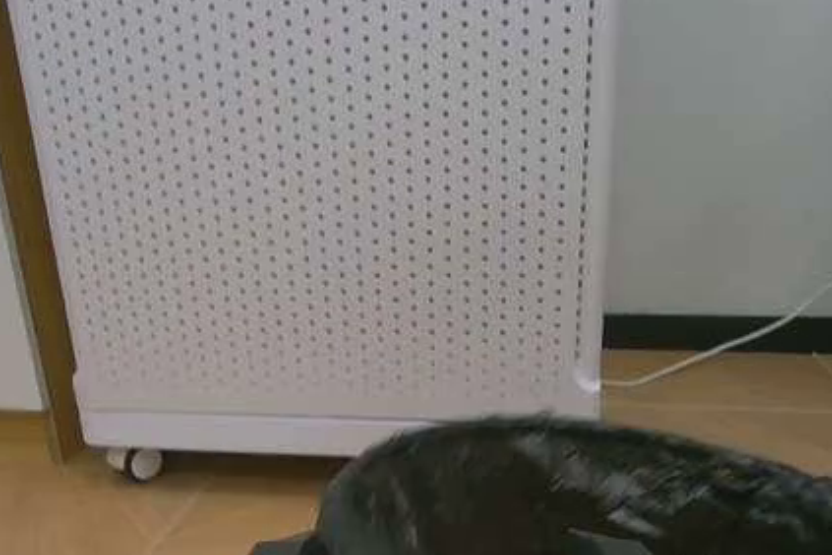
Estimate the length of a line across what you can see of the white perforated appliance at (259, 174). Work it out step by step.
True size: about 53.5 cm
Edge pixels: (42, 174), (608, 174)
Size in the image = 608 - 42 = 566 px
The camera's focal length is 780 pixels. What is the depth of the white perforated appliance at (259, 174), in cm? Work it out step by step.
Depth = focal length * true size / size in the image = 780 * 53.5 / 566 = 73.7 cm
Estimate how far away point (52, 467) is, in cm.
91.9
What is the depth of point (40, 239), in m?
0.849
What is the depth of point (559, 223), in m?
0.691
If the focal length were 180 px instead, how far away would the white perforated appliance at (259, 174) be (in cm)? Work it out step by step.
Depth = focal length * true size / size in the image = 180 * 53.5 / 566 = 17.0 cm
